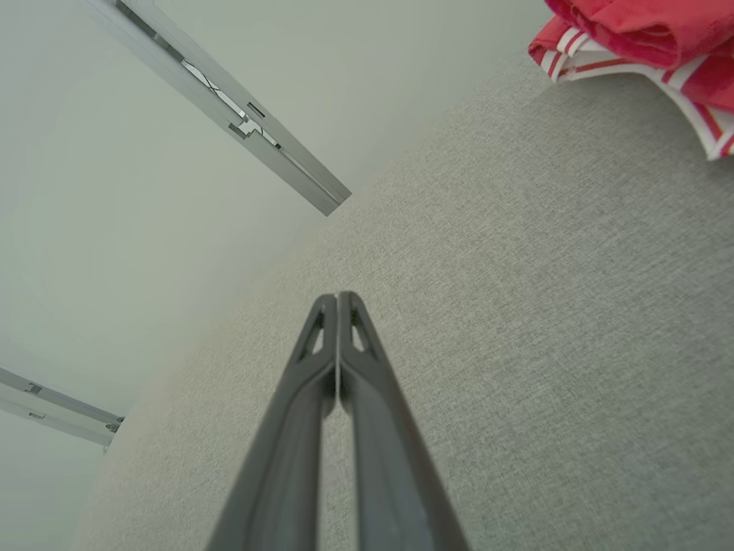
Prompt: Give me the direct distance from the spot at x=617, y=281 to the spot at x=617, y=26. Answer in centimeters. Reply in plain English.
Response: That's roughly 12.0cm.

Prompt: Guess how far the spot at x=617, y=26 is from the lens. Answer in centimeters. Reply in plain English.
Response: Somewhere near 18.5cm.

Prompt: Any idea how far the spot at x=690, y=396 is from the spot at x=473, y=252? Answer in centimeters. Reply in plain English.
Response: Straight line: 12.7cm.

Prompt: Quick one: depth of the spot at x=473, y=252? Answer in centimeters. Reply in plain English.
Response: The depth is 24.6cm.

Prompt: Could you estimate how far the spot at x=209, y=503 is from the camera? Answer in centimeters. Reply in plain English.
Response: It's 28.7cm away.

Prompt: Quick sanity check: the spot at x=119, y=453 more than 20cm out from the camera?
Response: Yep

Prompt: What is the distance between the camera and the spot at x=690, y=396? Answer in centimeters. Reply in plain English.
Response: The spot at x=690, y=396 sits about 14.4cm away.

